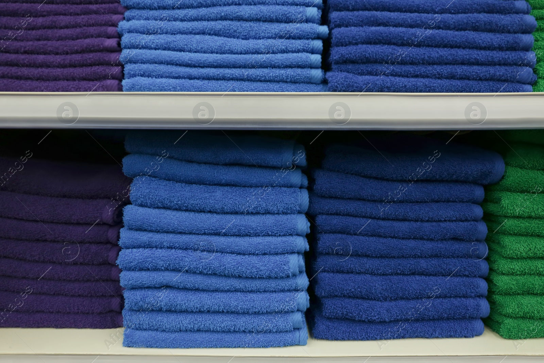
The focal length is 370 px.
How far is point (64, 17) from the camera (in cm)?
61.0
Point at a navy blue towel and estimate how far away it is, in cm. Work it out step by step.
Position in the image: (393, 189)
Opposite edges: (314, 184), (482, 196)
Size in the image = √((482 - 314)² + (196 - 184)²) = 168 px
True size ≈ 29.0 cm
Distance from the camera = focal length × true size / size in the image = 370 × 29.0 / 168 = 63.9 cm
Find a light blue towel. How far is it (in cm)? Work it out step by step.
Position in the image: (226, 29)
Opposite edges: (119, 27), (326, 31)
Size in the image = √((326 - 119)² + (31 - 27)²) = 207 px
True size ≈ 33.6 cm
Distance from the camera = focal length × true size / size in the image = 370 × 33.6 / 207 = 60.1 cm
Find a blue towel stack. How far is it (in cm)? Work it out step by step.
Position in the image: (214, 242)
Opposite edges: (209, 134), (219, 346)
Size in the image = √((219 - 209)² + (346 - 134)²) = 212 px
True size ≈ 35.4 cm
Distance from the camera = focal length × true size / size in the image = 370 × 35.4 / 212 = 61.8 cm
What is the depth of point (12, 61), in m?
0.600
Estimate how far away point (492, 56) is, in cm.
58.7
